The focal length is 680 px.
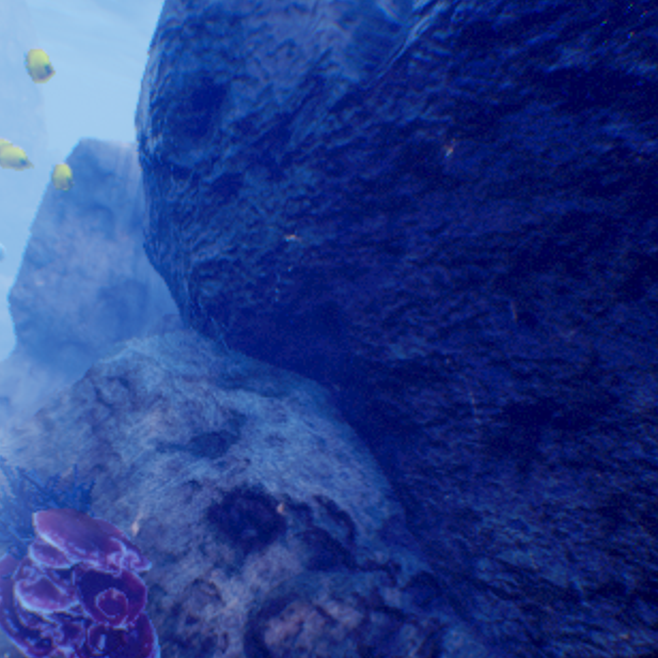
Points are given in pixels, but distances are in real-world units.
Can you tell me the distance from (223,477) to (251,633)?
134 centimetres

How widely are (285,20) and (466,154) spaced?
2300 millimetres

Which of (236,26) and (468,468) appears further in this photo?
(236,26)

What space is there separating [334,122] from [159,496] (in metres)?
3.04

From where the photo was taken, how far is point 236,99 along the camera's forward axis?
6.19m

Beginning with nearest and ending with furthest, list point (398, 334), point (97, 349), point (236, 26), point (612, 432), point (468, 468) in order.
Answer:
point (612, 432) < point (468, 468) < point (398, 334) < point (236, 26) < point (97, 349)

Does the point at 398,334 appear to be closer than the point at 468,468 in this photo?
No

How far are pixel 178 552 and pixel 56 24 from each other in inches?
1863

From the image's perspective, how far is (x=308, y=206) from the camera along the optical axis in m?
5.51

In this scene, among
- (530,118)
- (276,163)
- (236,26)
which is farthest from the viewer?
(236,26)

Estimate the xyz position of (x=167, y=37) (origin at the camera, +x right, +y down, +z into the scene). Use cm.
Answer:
(-149, -250, 655)

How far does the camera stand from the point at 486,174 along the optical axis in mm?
4648

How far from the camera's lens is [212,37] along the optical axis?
6.37 metres

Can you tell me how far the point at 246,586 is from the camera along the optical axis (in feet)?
14.9

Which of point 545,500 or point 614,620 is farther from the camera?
point 545,500

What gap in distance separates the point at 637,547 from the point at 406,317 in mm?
2147

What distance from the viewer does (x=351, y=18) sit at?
5853 millimetres

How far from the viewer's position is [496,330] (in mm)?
4691

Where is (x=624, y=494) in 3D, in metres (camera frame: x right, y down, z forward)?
(1.54, 0.92, 3.84)

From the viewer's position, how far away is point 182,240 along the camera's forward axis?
646cm

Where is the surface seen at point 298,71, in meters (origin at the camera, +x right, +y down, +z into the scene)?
(-0.31, -1.92, 5.88)

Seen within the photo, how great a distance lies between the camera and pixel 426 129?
486 centimetres

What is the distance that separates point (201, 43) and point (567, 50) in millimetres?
3314
